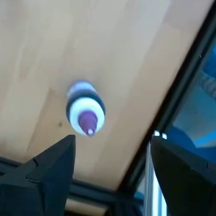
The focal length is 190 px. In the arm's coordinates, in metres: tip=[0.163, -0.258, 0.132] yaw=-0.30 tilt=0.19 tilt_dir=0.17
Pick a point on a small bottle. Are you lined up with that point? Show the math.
Small bottle: pixel (85, 112)
Going straight down, the gripper lands at: (99, 121)
Offset right in the picture ≈ -0.010 m
Offset up in the picture ≈ 0.006 m
Picture right, in the arm's axes = (cos(yaw), sin(yaw)) = (cos(-0.30), sin(-0.30)) = (0.955, -0.296)
Picture up, in the arm's axes = (-sin(yaw), cos(yaw)) = (0.296, 0.955)
Move = offset right * picture right + offset up * picture up = -0.010 * (0.955, -0.296) + 0.006 * (0.296, 0.955) = (-0.008, 0.009) m
Target = tip + move = (0.163, -0.258) + (-0.008, 0.009) = (0.155, -0.249) m
Distance to move = sqrt((-0.008)^2 + 0.009^2) = 0.012 m
Lined up (within 0.02 m)? 0.012 < 0.02, so yes
